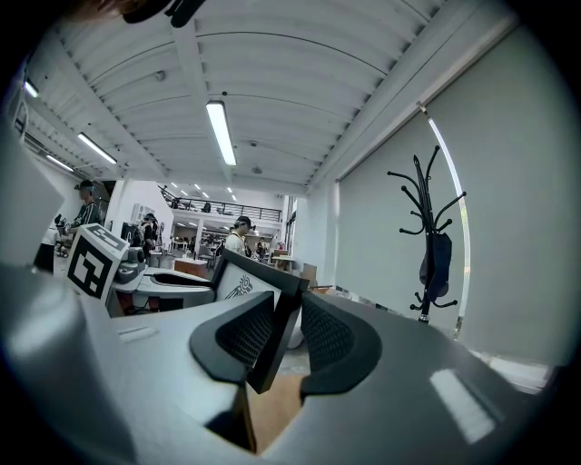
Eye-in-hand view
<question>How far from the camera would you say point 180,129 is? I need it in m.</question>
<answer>Around 1.637 metres.</answer>
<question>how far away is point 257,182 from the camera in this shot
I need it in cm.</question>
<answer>Around 330.1 centimetres.</answer>
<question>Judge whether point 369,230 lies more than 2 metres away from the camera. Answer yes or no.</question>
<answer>No.</answer>
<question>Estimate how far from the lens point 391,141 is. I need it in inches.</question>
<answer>Around 47.0 inches.</answer>
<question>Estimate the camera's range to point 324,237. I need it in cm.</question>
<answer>Around 230.8 centimetres.</answer>
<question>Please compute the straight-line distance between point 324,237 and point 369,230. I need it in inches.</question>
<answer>Around 34.0 inches.</answer>
